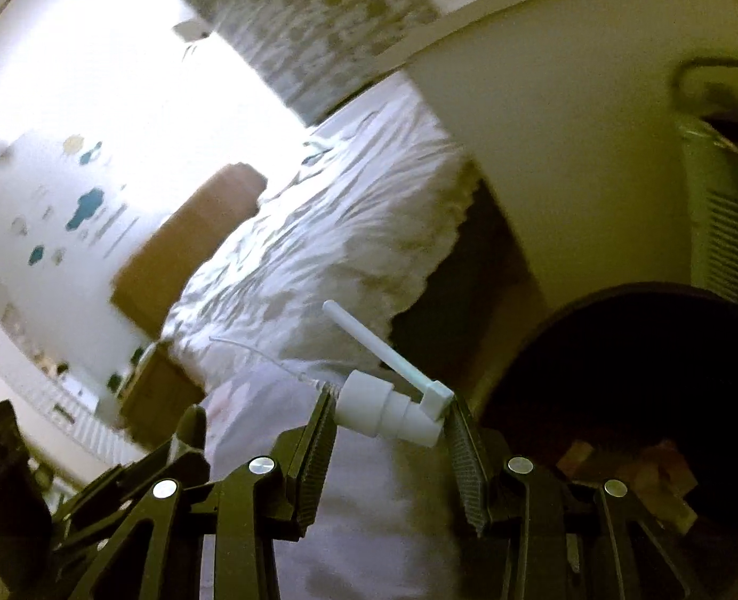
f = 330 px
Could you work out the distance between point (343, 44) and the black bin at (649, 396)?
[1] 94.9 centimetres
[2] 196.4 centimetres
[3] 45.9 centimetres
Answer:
[2]
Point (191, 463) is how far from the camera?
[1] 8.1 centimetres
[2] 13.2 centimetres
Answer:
[2]
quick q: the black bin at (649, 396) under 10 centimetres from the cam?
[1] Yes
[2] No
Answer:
[2]
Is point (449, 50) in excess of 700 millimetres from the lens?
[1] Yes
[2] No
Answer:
[2]
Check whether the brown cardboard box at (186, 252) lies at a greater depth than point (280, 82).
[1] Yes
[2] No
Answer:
[1]
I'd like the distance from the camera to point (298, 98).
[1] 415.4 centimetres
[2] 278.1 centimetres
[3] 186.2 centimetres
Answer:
[3]
